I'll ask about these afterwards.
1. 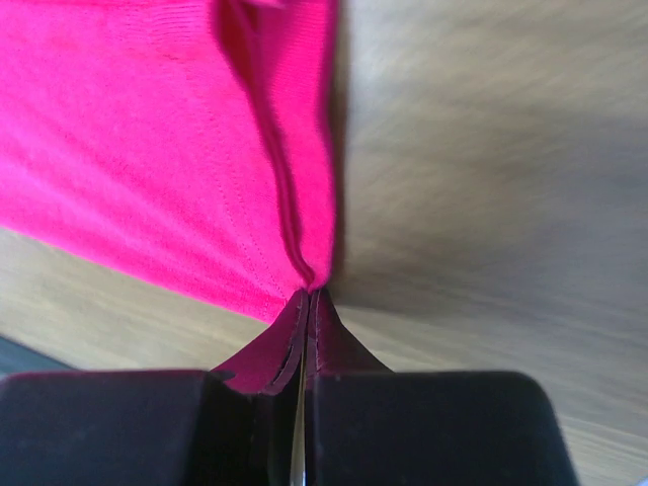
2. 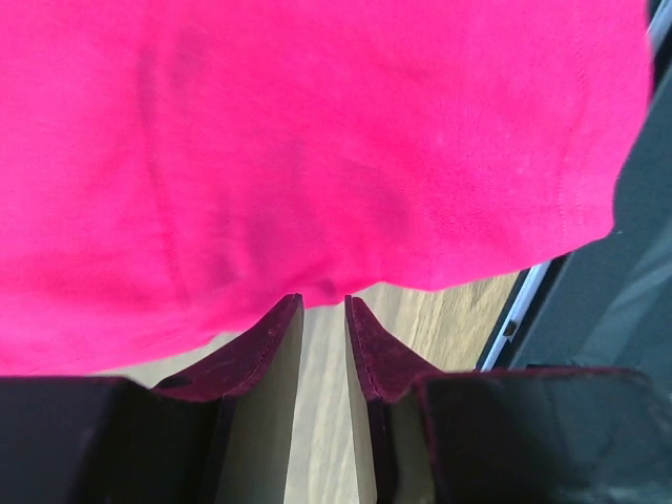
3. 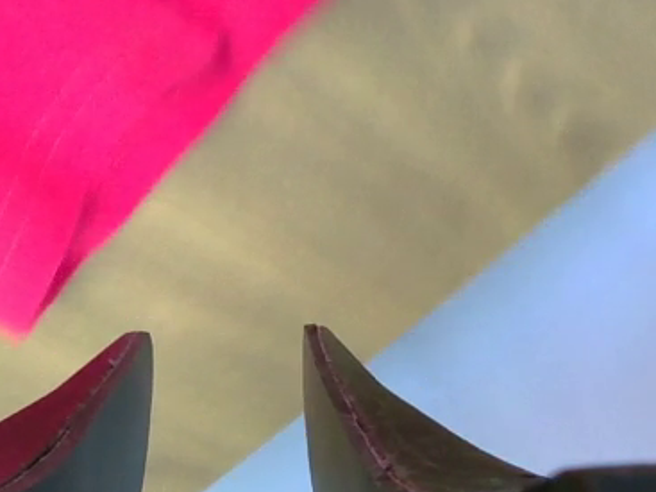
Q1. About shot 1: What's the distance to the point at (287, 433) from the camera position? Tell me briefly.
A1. Depth: 6.0 centimeters.

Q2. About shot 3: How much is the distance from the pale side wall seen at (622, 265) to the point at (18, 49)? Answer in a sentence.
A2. It comes to 22.0 centimeters.

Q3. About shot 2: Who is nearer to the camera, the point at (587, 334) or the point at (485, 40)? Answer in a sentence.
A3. The point at (485, 40) is nearer.

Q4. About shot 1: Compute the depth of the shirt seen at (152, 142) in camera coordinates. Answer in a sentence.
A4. Its depth is about 13.4 centimeters.

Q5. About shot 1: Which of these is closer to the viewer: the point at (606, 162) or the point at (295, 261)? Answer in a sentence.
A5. The point at (606, 162) is nearer.

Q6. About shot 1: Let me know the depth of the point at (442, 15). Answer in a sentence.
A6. The point at (442, 15) sits about 7.8 centimeters away.

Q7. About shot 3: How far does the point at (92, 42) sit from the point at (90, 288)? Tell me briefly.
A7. Around 8.9 centimeters, point to point.

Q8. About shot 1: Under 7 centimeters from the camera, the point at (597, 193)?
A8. No.

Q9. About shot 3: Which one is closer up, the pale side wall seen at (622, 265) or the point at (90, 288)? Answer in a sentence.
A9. The point at (90, 288) sits closer.

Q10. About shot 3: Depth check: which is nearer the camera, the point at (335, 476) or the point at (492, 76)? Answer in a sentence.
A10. Pretty sure it's the point at (335, 476).

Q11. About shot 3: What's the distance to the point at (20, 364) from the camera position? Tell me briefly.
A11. Depth: 24.9 centimeters.

